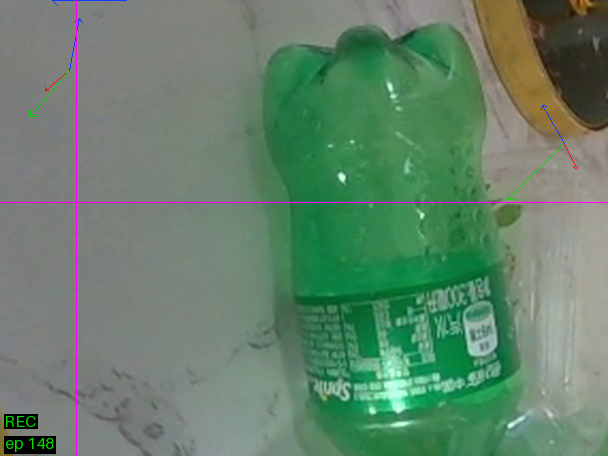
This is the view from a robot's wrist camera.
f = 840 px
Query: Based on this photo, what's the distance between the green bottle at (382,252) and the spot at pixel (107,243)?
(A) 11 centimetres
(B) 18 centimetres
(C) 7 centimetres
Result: (C) 7 centimetres
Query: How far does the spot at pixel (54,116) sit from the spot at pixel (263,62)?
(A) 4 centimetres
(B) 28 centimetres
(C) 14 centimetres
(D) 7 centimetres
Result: (D) 7 centimetres
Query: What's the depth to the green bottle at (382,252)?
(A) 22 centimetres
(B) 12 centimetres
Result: (A) 22 centimetres
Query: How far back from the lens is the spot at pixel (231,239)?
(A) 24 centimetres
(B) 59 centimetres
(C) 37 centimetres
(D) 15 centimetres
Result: (A) 24 centimetres
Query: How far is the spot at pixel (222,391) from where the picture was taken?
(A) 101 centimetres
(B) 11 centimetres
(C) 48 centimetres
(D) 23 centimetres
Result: (D) 23 centimetres
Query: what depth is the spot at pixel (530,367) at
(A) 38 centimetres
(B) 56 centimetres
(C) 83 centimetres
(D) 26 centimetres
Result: (D) 26 centimetres
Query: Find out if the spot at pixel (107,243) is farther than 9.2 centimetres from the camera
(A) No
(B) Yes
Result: (B) Yes
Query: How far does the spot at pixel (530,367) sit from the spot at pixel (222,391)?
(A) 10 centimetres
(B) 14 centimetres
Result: (A) 10 centimetres
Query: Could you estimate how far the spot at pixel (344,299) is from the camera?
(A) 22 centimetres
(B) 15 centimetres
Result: (A) 22 centimetres
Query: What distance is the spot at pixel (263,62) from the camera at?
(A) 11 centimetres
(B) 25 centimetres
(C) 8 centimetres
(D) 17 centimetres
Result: (B) 25 centimetres
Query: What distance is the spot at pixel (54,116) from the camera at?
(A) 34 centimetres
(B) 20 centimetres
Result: (B) 20 centimetres
